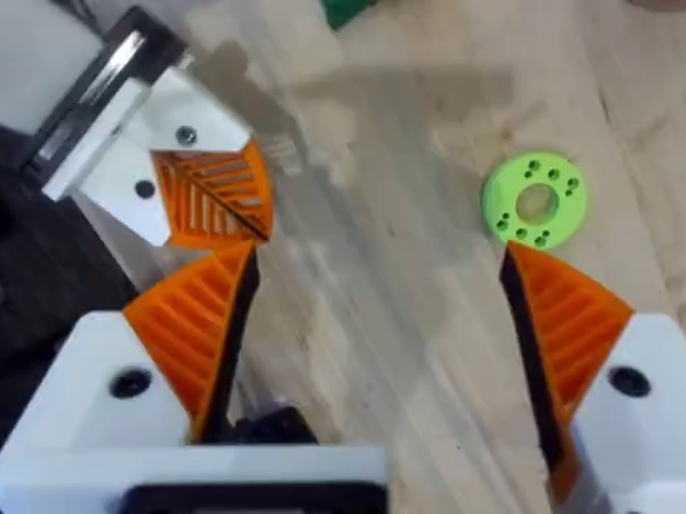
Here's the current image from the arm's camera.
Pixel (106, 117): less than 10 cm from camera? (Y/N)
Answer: N
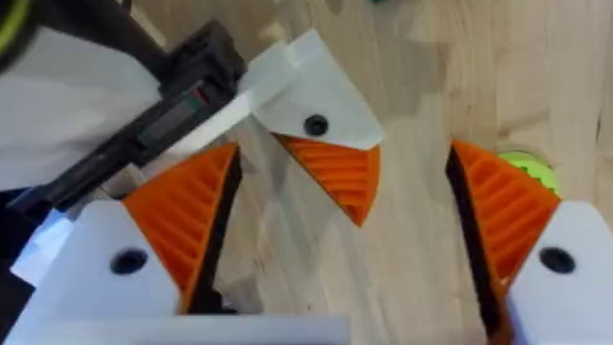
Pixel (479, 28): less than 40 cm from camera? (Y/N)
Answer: Y
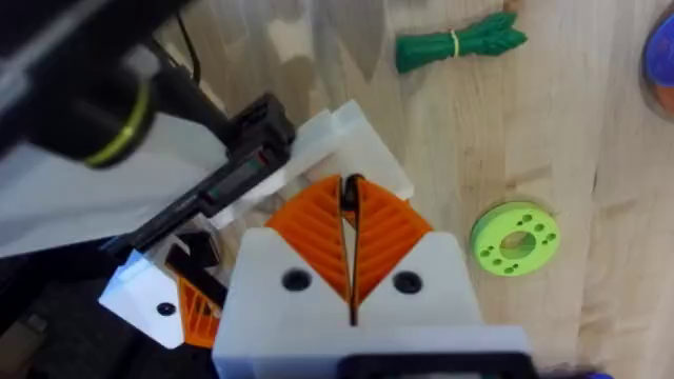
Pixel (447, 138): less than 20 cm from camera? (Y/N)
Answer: N
